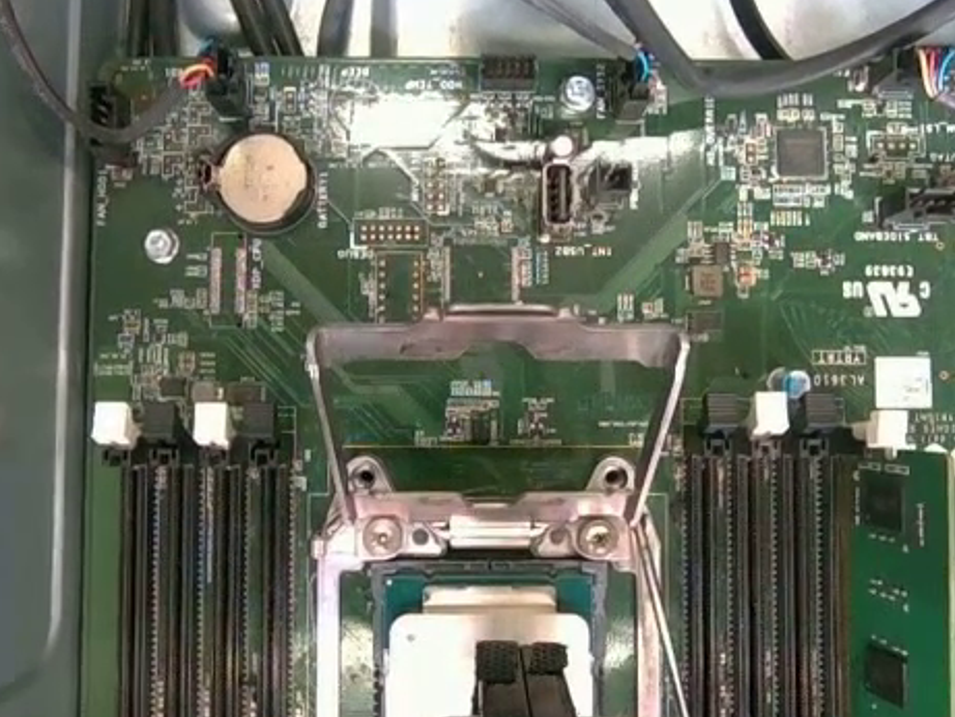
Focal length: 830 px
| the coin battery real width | 2.4cm |
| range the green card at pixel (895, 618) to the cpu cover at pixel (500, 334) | 9.9cm |
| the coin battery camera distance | 18.1cm |
